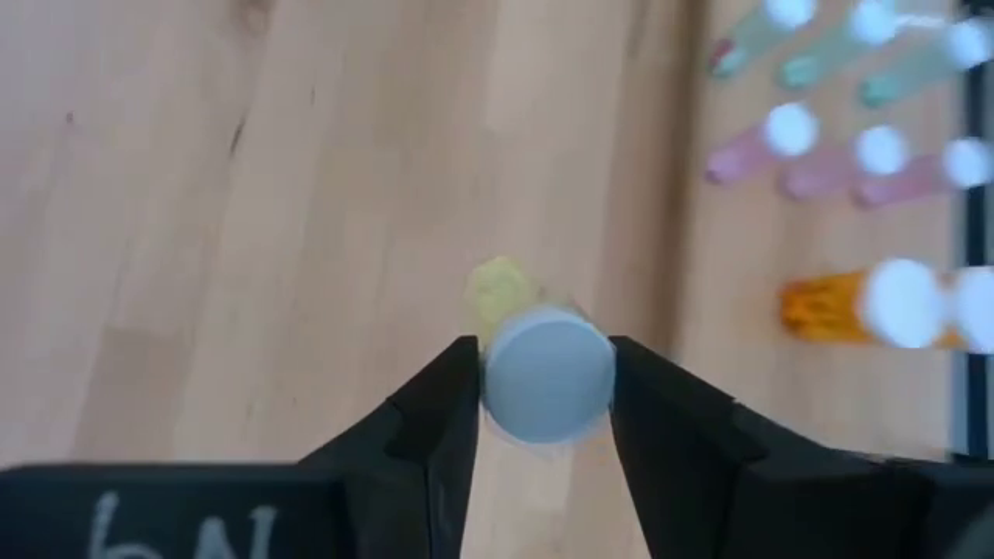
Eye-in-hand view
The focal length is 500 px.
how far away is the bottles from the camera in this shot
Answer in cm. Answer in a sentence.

Its depth is about 24.7 centimetres.

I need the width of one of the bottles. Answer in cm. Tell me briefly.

Close to 3.7 centimetres.

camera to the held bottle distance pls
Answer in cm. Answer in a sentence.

I'd estimate 9.1 centimetres.

